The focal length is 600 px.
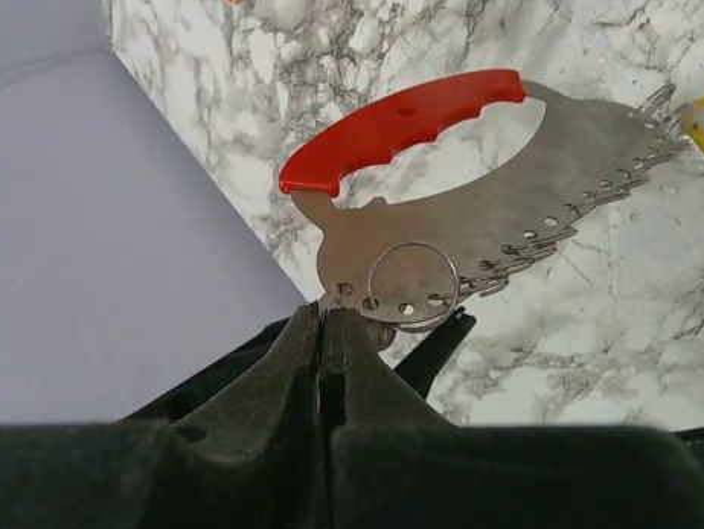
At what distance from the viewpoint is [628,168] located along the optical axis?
0.196 meters

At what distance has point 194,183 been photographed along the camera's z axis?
0.819 metres

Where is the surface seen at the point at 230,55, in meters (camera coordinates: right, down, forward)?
(-0.121, -0.209, 0.593)

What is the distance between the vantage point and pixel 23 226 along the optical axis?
72.7 cm

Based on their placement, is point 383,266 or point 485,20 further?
point 485,20

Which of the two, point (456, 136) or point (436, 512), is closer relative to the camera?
point (436, 512)

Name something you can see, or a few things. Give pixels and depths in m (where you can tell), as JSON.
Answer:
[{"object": "silvery ring", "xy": [413, 285]}, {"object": "red grip", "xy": [398, 128], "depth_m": 0.205}]

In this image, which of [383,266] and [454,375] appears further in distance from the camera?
[454,375]

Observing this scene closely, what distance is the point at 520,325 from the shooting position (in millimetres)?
489

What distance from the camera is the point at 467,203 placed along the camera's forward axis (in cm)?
18.3

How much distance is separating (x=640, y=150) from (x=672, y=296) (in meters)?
0.203

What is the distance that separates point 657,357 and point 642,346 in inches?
0.45

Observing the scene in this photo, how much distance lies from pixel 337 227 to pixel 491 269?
46 mm

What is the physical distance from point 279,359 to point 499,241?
9.1 centimetres

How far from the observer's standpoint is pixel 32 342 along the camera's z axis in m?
0.685

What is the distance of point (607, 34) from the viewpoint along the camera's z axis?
0.312 metres

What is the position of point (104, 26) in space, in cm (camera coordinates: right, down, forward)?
(-34.0, -32.6, 80.9)

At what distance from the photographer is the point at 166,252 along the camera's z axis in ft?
2.537
